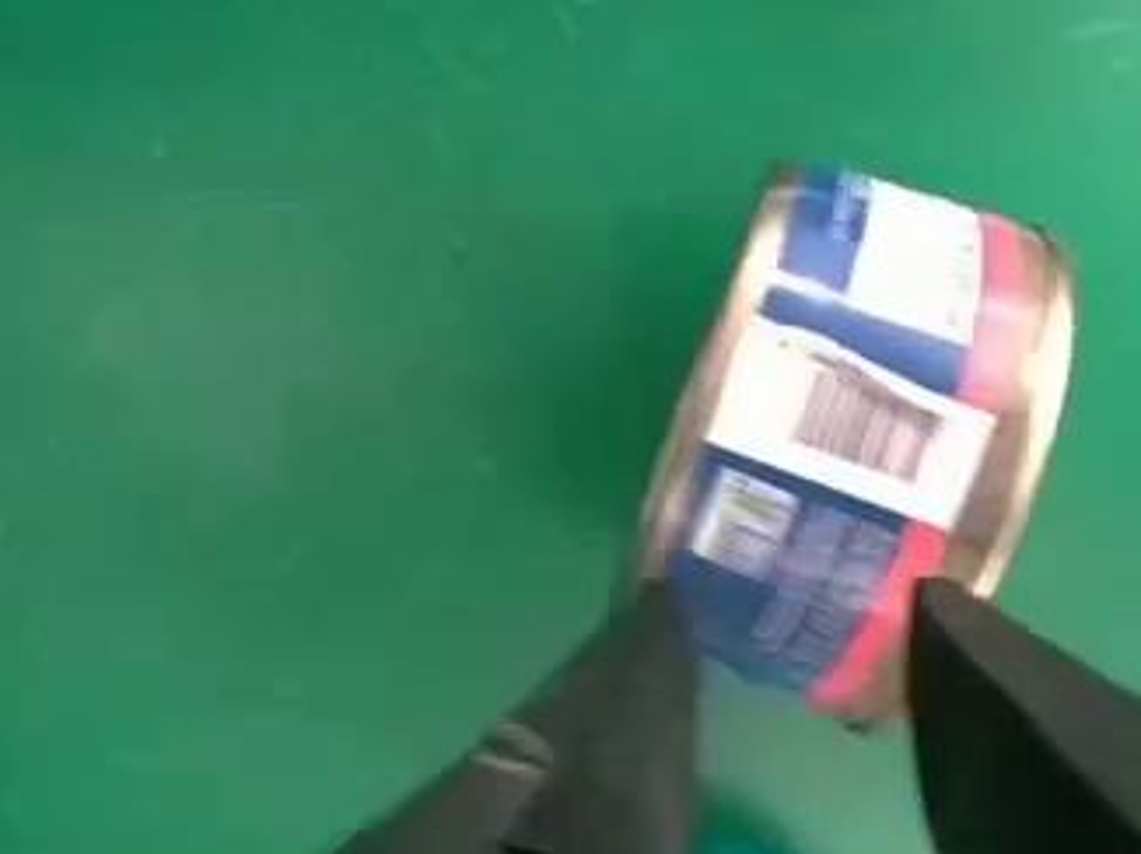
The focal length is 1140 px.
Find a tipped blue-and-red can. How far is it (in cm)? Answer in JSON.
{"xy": [859, 435], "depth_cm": 11.9}
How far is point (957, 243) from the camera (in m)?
0.13
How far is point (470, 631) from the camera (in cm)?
22.1
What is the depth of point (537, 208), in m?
0.22
